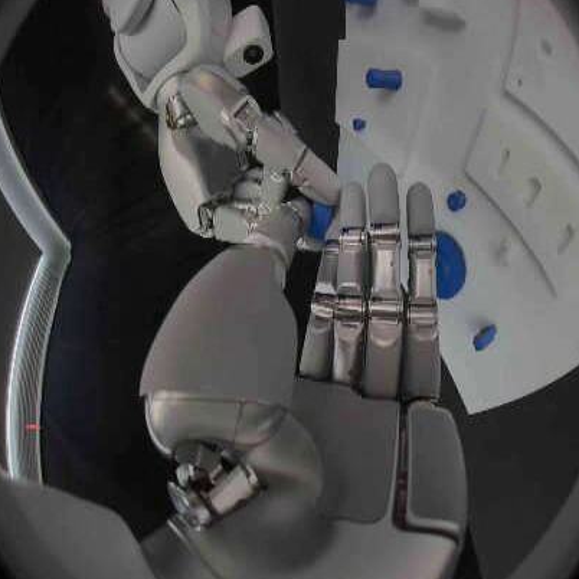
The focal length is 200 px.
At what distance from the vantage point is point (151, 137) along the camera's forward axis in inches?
31.80

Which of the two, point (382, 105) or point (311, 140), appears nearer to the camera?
point (382, 105)

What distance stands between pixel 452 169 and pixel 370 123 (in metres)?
0.11

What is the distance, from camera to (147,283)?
2.467 ft

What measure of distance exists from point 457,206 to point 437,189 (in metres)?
0.03

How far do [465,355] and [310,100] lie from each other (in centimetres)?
42.3

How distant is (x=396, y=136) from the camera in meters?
0.16

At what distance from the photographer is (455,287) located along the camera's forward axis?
144mm

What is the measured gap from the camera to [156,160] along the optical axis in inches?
35.33

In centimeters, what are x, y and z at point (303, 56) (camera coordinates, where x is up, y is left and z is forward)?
(36.0, -2.3, 27.2)

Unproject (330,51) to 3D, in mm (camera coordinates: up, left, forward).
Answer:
(287, -60, 203)

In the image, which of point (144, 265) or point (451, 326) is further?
point (144, 265)

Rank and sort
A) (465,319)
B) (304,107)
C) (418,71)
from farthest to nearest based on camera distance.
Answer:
(304,107) > (465,319) > (418,71)

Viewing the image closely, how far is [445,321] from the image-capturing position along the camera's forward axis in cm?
17.2

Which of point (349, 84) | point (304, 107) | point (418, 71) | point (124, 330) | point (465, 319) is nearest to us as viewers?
point (418, 71)

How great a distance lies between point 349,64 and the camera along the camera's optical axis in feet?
0.56

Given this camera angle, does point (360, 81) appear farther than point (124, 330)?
No

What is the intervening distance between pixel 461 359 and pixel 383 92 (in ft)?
0.79

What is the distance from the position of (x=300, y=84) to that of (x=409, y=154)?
12.23 inches

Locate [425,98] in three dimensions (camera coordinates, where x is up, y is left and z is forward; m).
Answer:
(0.133, -0.121, 0.113)

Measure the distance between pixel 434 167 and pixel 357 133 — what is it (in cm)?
12.0

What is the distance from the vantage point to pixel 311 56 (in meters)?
0.25

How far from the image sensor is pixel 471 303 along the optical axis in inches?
5.38
